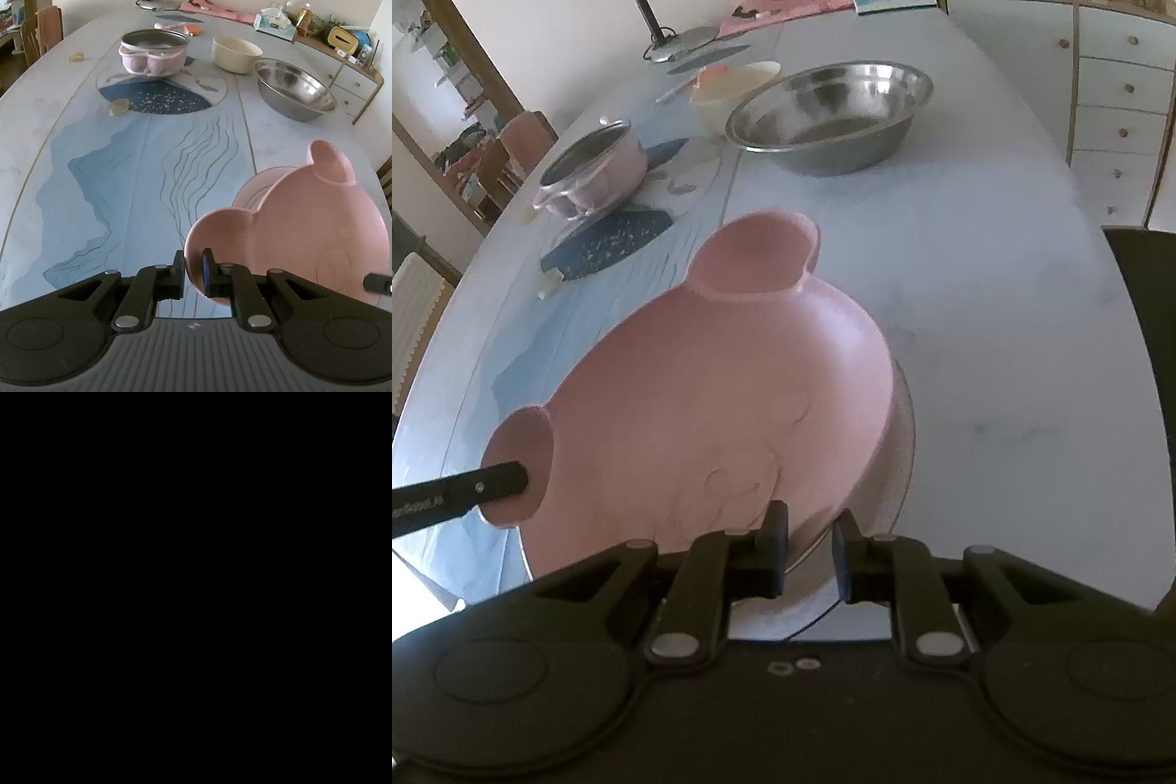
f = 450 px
* **the pink pig-face plate at (710,387) distance from viewpoint:** 208mm
* **the surface at (467,573) or the pink pot at (595,169) farther away:** The pink pot at (595,169)
* **depth to the surface at (562,313):** 391mm
* **additional distance the surface at (787,283) beyond the surface at (508,693):** 163mm
* **the steel bowl at (830,115) to the pink pot at (595,169) straight line:** 251mm
* **distance camera to the surface at (652,275):** 370mm
